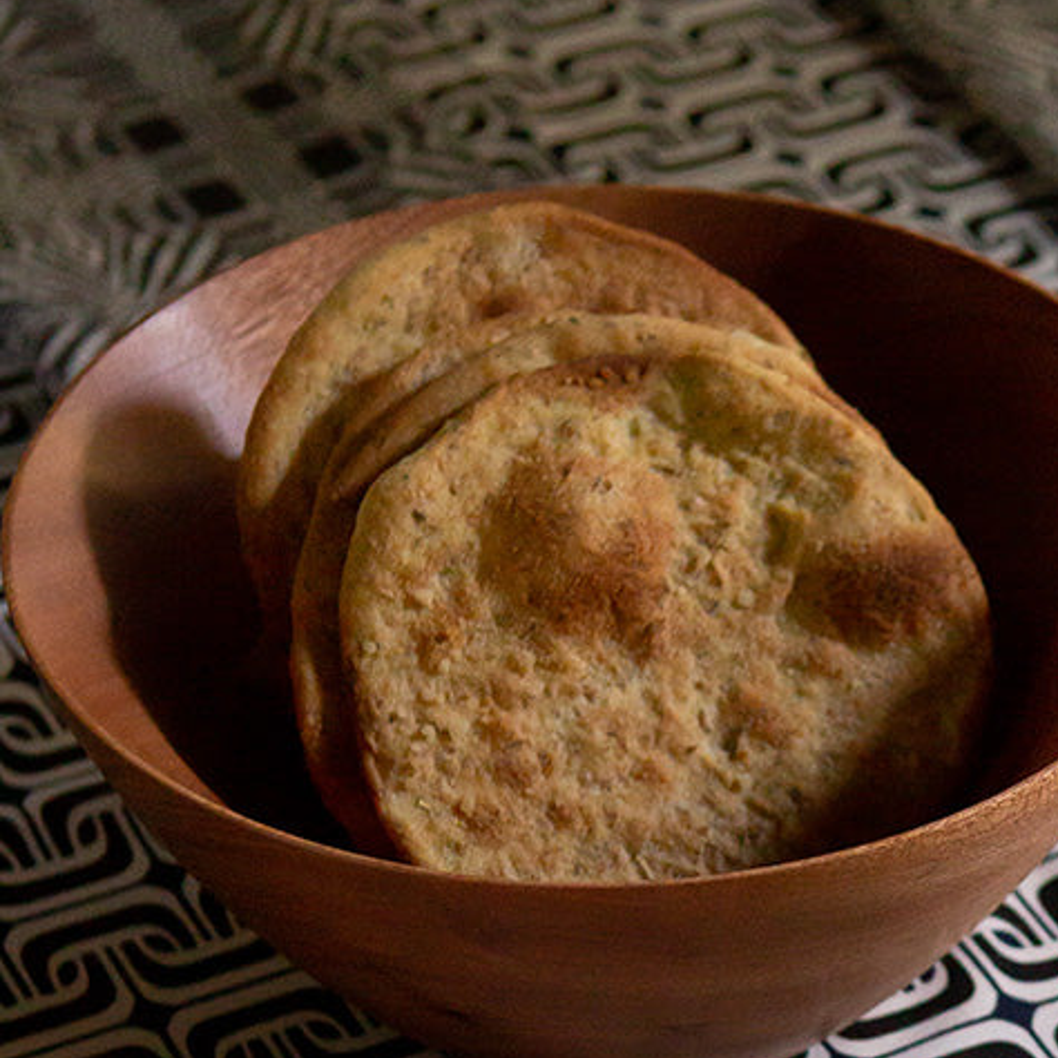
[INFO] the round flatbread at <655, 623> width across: 0.124 m
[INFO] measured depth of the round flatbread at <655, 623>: 0.926 m
